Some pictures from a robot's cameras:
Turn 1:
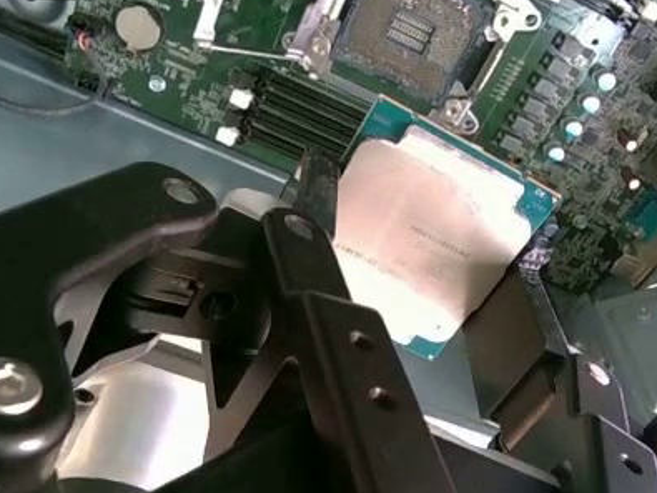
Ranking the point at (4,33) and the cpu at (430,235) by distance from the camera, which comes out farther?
The point at (4,33)
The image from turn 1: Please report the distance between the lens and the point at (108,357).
4.2 in
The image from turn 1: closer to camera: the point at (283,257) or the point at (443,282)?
The point at (283,257)
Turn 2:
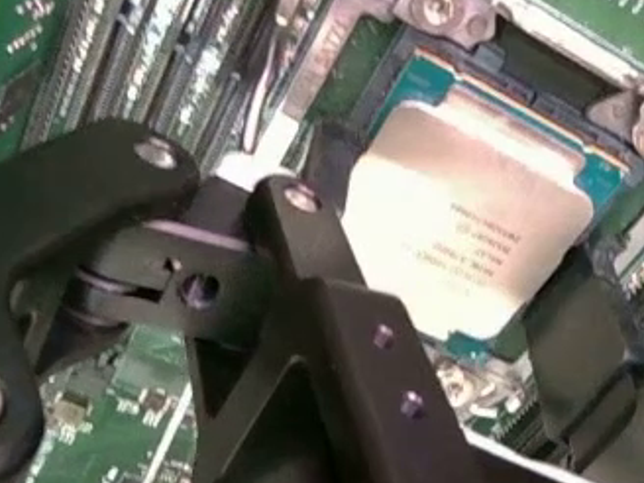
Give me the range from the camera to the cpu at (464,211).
5.6 in
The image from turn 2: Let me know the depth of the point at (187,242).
4.0 in
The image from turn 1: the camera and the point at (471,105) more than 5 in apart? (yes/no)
Yes
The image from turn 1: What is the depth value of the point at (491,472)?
3.3 in
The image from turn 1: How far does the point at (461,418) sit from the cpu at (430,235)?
5.1 in
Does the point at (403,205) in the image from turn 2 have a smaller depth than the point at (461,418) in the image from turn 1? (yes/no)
Yes
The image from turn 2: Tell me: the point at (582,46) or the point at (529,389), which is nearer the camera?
The point at (582,46)
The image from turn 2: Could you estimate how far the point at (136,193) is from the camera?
3.8 in
